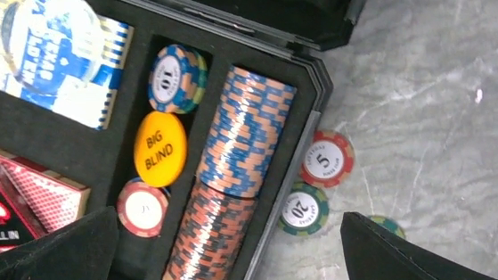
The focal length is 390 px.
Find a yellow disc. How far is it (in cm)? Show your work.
Location: (160, 151)
Edge pixels: (160, 112), (160, 186)
Apparent span = 186 - 112 = 74 px
True span ≈ 4.7 cm
Distance from the camera = focal length * true span / apparent span = 390 * 4.7 / 74 = 24.8 cm
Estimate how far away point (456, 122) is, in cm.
24.8
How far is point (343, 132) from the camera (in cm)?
26.5
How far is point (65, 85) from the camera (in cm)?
23.0
